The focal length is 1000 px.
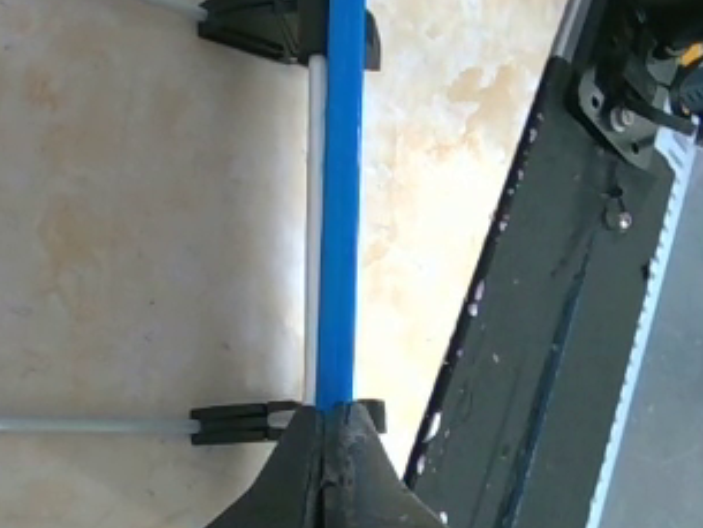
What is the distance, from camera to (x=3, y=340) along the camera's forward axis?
30.4cm

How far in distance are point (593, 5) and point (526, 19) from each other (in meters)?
0.053

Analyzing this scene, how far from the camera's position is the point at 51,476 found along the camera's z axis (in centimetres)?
31.0

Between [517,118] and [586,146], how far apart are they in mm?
54

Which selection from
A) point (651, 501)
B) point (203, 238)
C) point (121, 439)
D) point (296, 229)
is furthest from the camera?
point (651, 501)

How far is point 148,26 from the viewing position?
351 millimetres

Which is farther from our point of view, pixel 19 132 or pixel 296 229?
pixel 296 229

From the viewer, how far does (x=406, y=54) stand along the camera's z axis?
0.443 m

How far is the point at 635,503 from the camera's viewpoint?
0.520 m

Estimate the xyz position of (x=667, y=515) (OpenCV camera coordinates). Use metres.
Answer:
(0.171, 0.137, 0.539)

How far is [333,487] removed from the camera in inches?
4.35

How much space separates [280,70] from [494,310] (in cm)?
15.3

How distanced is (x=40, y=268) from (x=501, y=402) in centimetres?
23.1

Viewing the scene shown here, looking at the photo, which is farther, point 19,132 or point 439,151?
point 439,151

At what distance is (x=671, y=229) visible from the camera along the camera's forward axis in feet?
1.877

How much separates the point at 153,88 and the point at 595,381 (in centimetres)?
27.7

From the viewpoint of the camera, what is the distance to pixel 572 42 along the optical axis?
1.716ft

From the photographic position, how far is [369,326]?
41.1cm

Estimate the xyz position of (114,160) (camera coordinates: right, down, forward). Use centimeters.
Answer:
(-8.1, -3.5, 33.7)

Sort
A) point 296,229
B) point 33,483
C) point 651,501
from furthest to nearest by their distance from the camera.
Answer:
point 651,501
point 296,229
point 33,483

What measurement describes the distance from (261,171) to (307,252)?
0.036 m

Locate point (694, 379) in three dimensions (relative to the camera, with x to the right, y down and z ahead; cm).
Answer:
(19.6, 6.6, 57.3)

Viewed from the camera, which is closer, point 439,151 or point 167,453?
point 167,453
